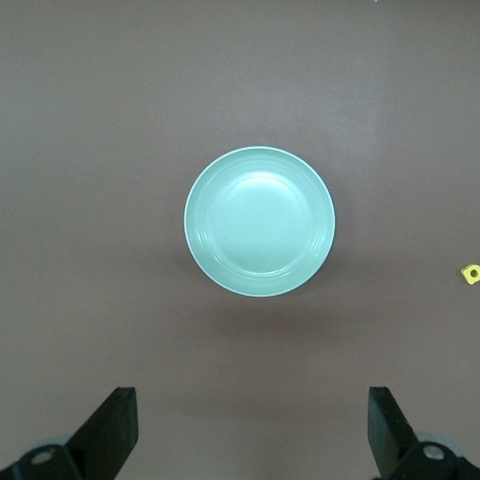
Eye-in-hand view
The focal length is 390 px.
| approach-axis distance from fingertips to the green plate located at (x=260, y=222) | 14.8 inches |
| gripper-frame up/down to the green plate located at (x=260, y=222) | up 2.5 inches |
